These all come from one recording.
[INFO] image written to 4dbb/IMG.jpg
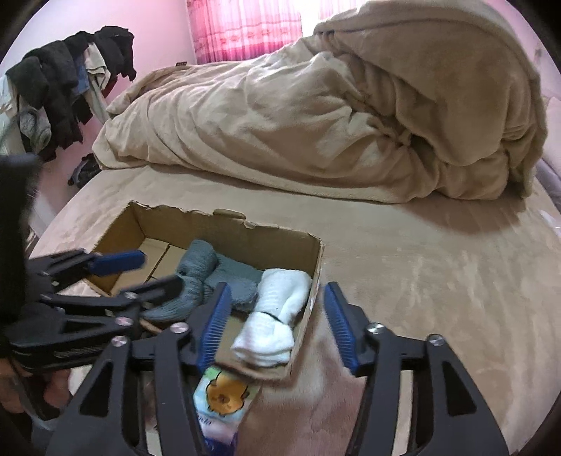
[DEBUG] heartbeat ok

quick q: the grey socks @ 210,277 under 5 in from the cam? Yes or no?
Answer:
no
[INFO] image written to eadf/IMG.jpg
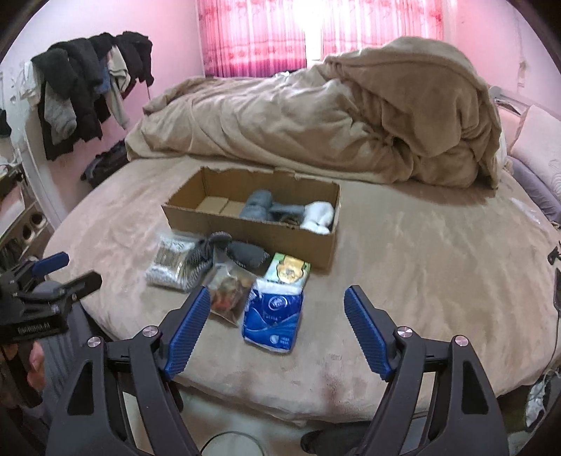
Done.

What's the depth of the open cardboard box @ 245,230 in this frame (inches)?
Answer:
10.6 in or so.
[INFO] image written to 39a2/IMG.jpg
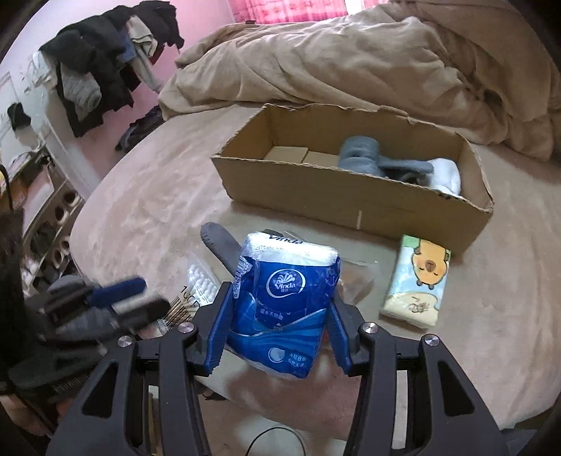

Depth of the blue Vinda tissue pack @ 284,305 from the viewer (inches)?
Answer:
I'd say 3.7 in.
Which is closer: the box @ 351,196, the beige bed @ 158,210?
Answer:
I'd say the box.
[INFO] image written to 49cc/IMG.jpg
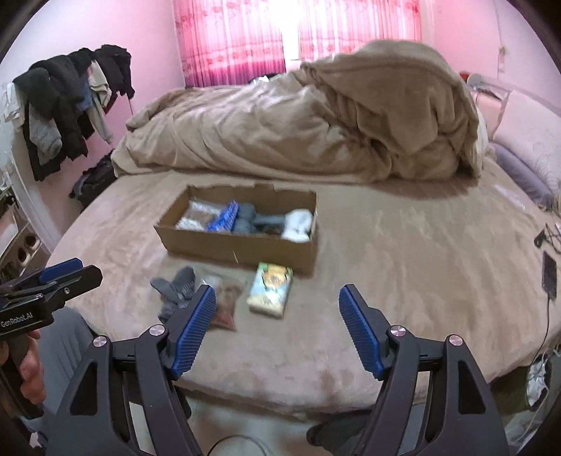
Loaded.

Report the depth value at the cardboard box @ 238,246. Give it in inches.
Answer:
11.6 in from the camera.
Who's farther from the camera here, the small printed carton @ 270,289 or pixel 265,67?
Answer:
Pixel 265,67 sits farther back.
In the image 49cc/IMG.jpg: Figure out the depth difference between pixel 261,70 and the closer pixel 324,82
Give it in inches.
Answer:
The gap is 65.6 in.
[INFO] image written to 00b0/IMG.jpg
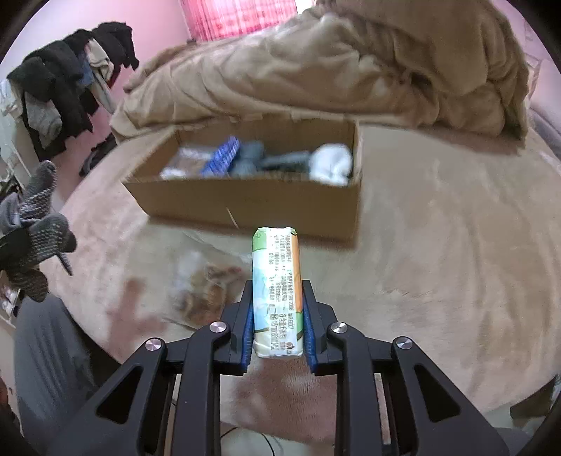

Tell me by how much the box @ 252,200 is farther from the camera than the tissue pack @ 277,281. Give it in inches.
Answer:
It's 3.0 in deeper.
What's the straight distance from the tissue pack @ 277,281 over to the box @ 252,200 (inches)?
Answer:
About 3.6 in apart.
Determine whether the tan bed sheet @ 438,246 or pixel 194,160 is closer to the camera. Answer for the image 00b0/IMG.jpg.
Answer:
That would be the tan bed sheet @ 438,246.
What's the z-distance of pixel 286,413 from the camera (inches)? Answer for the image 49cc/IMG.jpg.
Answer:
The depth is 8.5 in.
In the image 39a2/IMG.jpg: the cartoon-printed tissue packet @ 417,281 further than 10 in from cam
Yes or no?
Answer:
no
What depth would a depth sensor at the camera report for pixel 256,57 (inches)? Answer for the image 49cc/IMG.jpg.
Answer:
That's 79.0 in.
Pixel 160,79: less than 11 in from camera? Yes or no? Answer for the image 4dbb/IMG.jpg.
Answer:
no
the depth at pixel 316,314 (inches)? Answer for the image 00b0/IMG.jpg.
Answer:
3.4 in.
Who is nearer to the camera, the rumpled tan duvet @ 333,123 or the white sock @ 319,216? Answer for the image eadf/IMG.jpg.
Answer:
The white sock is closest.
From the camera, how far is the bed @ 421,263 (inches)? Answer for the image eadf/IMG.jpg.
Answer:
Estimated at 10.9 in.
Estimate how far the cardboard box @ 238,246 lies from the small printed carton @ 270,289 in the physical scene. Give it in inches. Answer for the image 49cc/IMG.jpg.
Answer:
Looks like 2.9 in.
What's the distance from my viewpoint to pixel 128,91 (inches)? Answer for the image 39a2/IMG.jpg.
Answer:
It's 33.7 in away.
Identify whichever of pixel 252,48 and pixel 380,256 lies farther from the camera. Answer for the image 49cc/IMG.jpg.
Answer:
Pixel 252,48 is more distant.
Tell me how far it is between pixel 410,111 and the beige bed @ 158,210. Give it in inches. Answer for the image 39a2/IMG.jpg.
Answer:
I get 17.7 in.
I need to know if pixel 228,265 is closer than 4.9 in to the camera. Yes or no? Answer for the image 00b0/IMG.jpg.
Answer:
no
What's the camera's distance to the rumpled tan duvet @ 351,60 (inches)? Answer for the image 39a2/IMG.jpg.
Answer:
I'd estimate 11.0 in.
